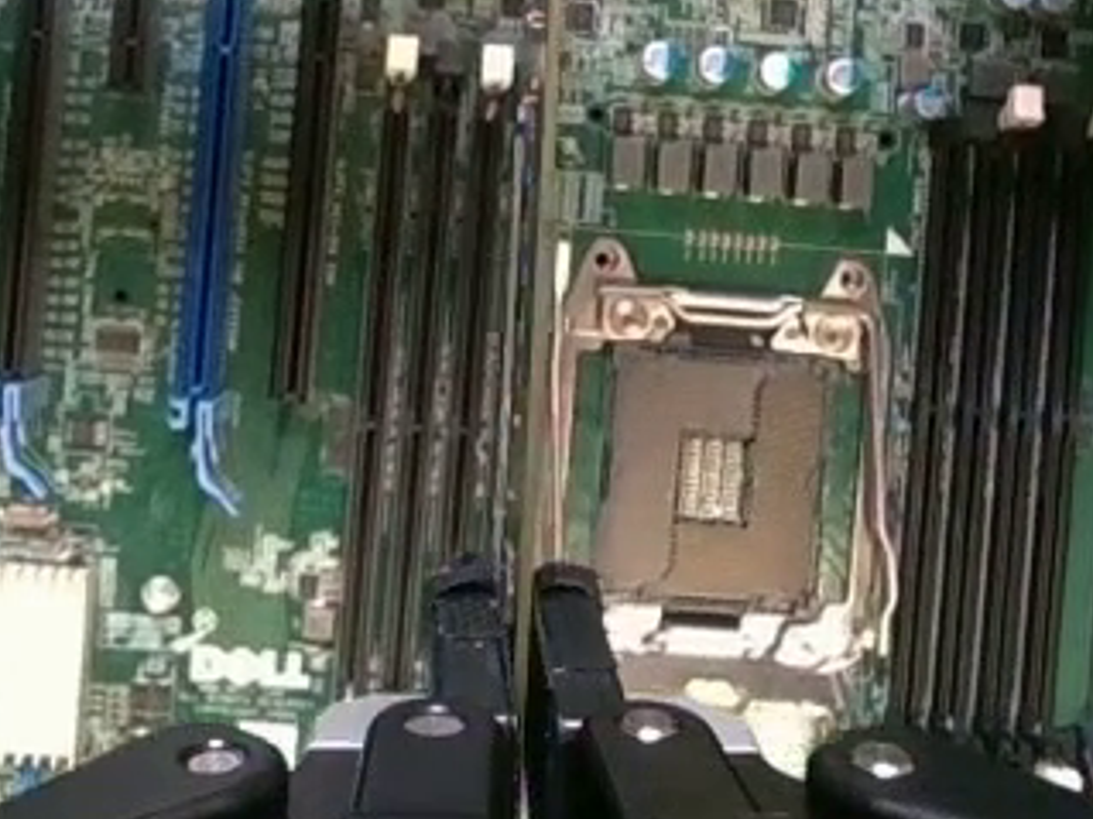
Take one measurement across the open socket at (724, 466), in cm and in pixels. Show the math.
Physical size ~ 8.4 cm
Endpoints: (709, 674), (737, 295)
Apparent size = sqrt((737 - 709)**2 + (674 - 295)**2) = 380 px
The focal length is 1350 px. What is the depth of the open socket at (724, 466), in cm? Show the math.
Distance = focal length * physical size / apparent size = 1350 * 8.4 / 380 = 29.8 cm
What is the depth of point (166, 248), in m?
0.301
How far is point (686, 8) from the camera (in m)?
0.305
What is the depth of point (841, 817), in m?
0.101
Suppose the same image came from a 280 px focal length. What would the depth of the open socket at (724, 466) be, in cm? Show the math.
Distance = focal length * physical size / apparent size = 280 * 8.4 / 380 = 6.2 cm
